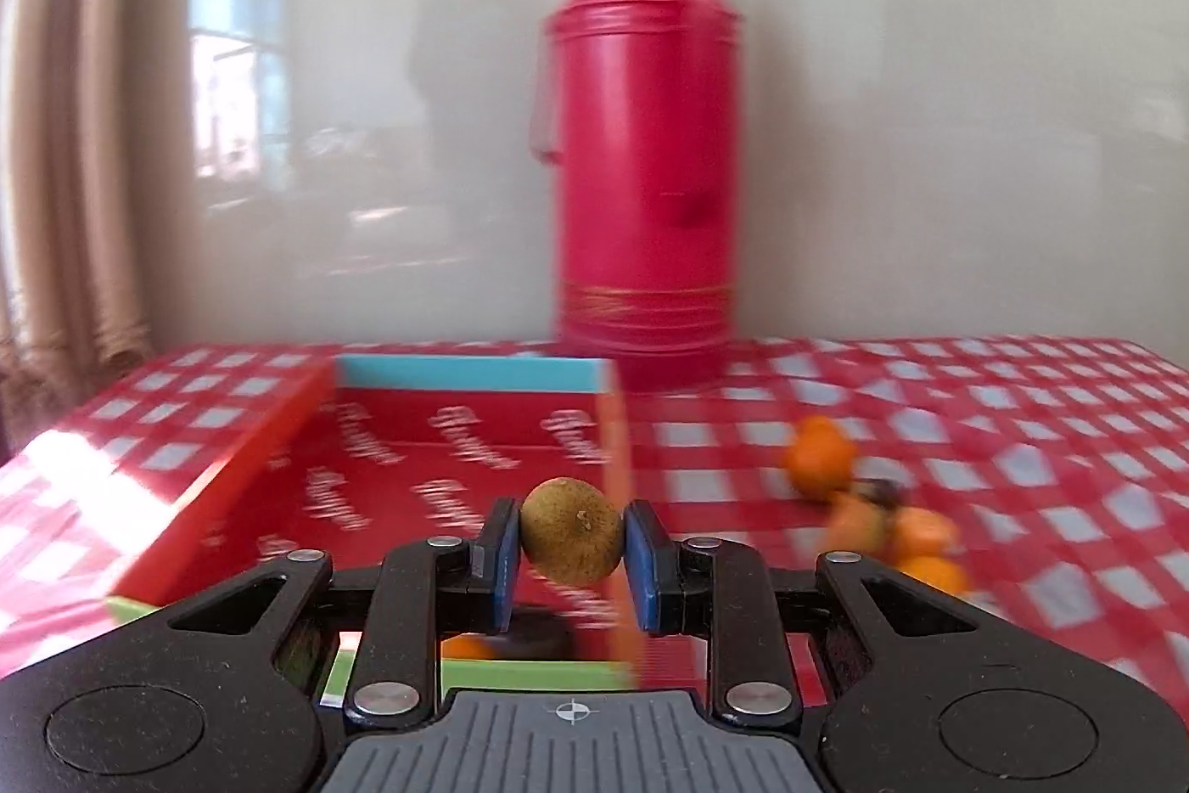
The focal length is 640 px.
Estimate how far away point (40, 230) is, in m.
0.46
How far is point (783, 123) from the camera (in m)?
0.55
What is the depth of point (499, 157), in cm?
57.1
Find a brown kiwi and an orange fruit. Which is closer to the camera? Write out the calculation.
Brown kiwi: pixel (571, 525), depth ~ 12.8 cm
Orange fruit: pixel (821, 456), depth ~ 31.1 cm
Depths: 12.8 < 31.1
Answer: brown kiwi
